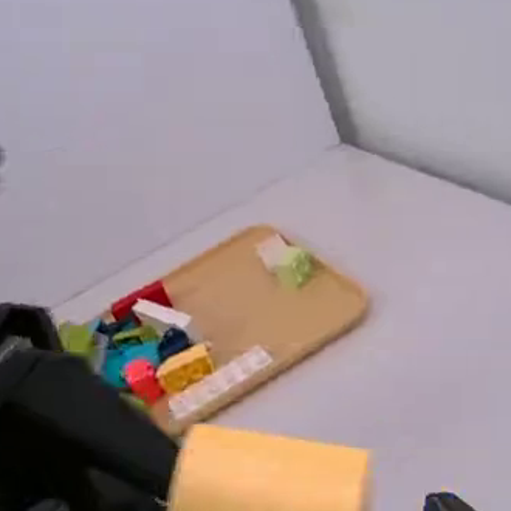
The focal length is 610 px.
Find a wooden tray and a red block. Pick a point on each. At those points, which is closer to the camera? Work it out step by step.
Wooden tray: at (240, 308), depth ≈ 62.9 cm
Red block: at (138, 370), depth ≈ 55.5 cm
Depths: 55.5 < 62.9
Closer to the camera: red block
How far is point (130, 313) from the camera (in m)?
0.666
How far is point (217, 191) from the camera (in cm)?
84.4
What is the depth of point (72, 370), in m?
0.140
